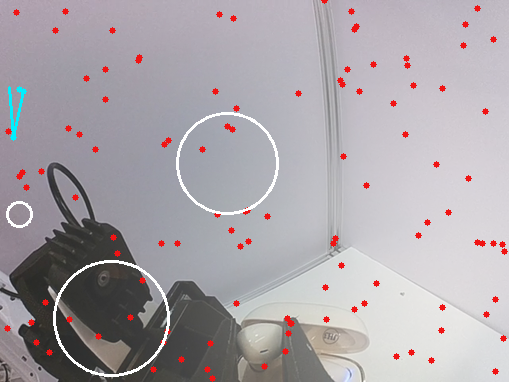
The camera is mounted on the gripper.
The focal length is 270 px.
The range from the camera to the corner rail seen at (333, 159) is 0.72m.
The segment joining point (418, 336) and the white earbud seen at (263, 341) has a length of 0.55m.
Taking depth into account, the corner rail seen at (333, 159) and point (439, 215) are 0.33m apart.
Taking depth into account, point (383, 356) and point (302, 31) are 0.75m apart.
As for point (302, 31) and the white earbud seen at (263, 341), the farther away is point (302, 31).
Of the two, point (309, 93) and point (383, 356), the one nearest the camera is point (383, 356).
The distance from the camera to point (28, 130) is 0.36m.
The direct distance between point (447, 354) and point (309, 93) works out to 0.67m.
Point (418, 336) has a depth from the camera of 0.44m.
